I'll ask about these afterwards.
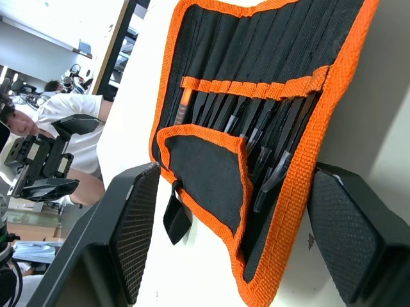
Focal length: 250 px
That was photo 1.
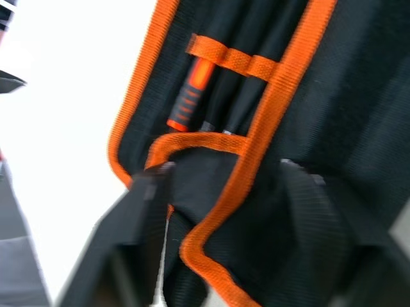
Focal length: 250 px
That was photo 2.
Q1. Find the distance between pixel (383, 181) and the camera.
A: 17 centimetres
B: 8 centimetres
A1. B

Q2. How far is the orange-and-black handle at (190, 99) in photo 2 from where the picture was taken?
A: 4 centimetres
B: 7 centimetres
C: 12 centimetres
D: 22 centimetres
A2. C

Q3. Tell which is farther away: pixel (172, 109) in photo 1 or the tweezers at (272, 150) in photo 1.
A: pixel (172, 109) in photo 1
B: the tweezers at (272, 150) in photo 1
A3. A

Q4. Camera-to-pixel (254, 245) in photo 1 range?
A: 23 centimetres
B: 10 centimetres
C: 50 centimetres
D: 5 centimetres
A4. B

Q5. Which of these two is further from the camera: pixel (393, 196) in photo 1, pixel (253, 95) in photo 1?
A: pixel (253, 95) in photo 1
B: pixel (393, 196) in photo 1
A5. A

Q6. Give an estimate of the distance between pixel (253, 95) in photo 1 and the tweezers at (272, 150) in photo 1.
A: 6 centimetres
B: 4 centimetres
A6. B

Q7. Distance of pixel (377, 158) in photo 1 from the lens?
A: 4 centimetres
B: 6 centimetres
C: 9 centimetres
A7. C

